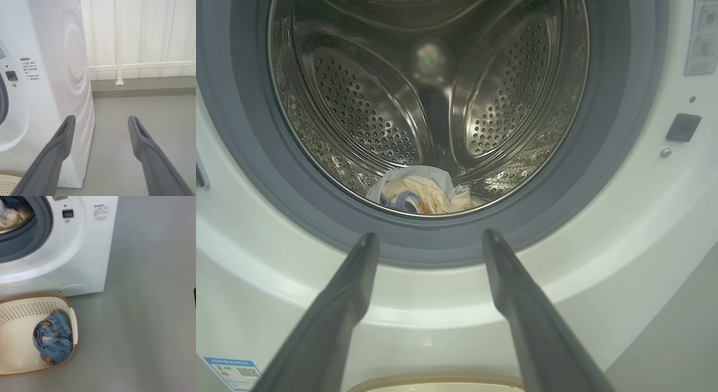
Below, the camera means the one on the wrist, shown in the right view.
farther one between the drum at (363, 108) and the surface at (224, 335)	the drum at (363, 108)
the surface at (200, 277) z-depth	23.3 cm
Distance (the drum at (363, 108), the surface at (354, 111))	2.0 cm
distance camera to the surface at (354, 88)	51.6 cm
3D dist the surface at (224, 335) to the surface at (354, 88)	45.0 cm
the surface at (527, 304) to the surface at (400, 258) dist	21.7 cm
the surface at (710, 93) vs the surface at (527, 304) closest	the surface at (527, 304)
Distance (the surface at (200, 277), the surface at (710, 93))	47.6 cm
